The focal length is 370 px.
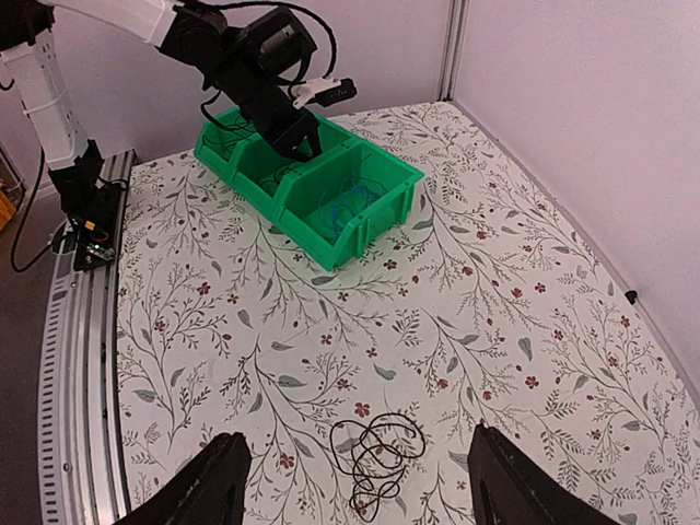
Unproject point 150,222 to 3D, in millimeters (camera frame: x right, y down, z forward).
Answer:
(-327, -61, 545)

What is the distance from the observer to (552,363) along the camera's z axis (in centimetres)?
40.0

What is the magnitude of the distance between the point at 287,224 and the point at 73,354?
34.9 cm

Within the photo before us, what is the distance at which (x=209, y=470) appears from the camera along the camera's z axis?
7.4 cm

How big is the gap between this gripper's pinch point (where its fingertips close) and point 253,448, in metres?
0.306

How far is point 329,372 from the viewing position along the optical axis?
1.311ft

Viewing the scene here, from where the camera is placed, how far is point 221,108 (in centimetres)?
69.7

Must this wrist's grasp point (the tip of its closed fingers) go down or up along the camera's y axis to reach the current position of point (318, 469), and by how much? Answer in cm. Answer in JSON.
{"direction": "down", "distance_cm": 15.7}

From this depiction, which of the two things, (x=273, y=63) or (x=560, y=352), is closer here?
(x=273, y=63)

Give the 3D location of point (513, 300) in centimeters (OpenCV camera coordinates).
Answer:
(21.3, 5.3, 45.8)

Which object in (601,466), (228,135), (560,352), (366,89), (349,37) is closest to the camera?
(601,466)

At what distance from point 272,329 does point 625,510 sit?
0.477m

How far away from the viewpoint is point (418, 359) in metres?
0.410

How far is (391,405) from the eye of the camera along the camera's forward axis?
37.7 centimetres

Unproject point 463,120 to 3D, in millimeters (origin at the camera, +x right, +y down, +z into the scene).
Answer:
(238, -297, 735)

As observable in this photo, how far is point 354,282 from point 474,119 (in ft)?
1.701

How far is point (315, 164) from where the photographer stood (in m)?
0.502

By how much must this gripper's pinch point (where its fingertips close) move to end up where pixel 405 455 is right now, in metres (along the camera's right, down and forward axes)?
(0.053, 0.147, 0.249)

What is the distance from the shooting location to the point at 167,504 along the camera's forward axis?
58mm

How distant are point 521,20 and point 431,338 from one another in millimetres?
575

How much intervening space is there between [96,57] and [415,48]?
0.661 metres

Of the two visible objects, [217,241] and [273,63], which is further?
[217,241]

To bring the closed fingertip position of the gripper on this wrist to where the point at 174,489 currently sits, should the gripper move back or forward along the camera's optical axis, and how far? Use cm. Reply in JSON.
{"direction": "back", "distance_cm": 3.0}

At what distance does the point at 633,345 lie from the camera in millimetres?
407

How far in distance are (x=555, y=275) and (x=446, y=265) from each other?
0.166m

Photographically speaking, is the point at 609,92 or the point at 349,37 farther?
the point at 349,37

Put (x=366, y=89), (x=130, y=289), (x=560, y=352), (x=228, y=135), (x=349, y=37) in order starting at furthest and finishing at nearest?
(x=366, y=89), (x=349, y=37), (x=228, y=135), (x=130, y=289), (x=560, y=352)
